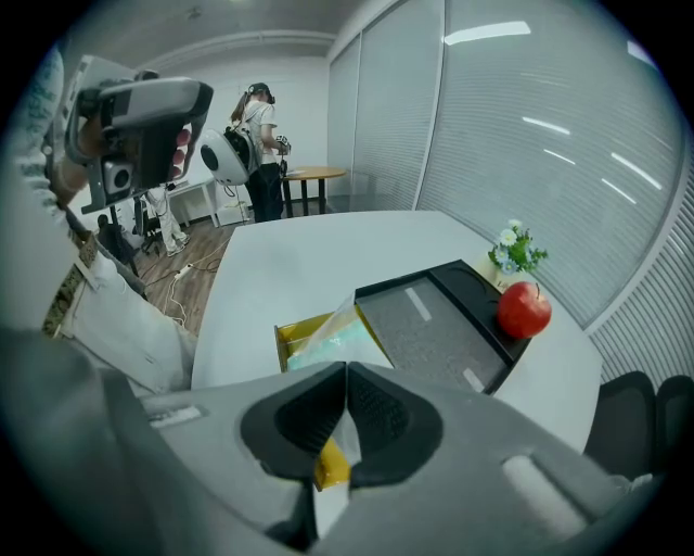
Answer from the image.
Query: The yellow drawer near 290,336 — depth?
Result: roughly 22.7 centimetres
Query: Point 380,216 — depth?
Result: roughly 65.5 centimetres
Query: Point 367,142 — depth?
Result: roughly 130.2 centimetres
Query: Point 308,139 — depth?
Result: roughly 208.2 centimetres
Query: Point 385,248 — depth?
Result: roughly 46.7 centimetres
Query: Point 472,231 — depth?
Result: roughly 65.6 centimetres
